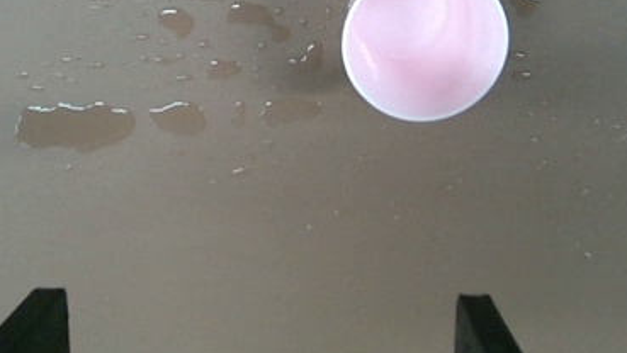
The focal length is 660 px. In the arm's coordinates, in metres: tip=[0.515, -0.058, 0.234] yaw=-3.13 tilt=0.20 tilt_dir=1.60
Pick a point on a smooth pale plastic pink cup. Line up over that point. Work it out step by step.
Smooth pale plastic pink cup: pixel (425, 39)
Spot straight below the gripper: (285, 71)
Gap right in the picture ≈ 0.082 m
Gap up in the picture ≈ 0.021 m
Picture right, in the arm's axes = (cos(yaw), sin(yaw)) = (cos(-3.13), sin(-3.13)) = (-1.000, -0.012)
Picture up, in the arm's axes = (-sin(yaw), cos(yaw)) = (0.012, -1.000)
Move = gap right × picture right + gap up × picture up = 0.082 × (-1.000, -0.012) + 0.021 × (0.012, -1.000) = (-0.082, -0.022) m
Target = tip + move = (0.515, -0.058) + (-0.082, -0.022) = (0.433, -0.080) m
Distance to move = √((-0.082)² + (-0.022)²) = 0.085 m
Lined up already (within 0.02 m)? 0.085 ≥ 0.02, so no
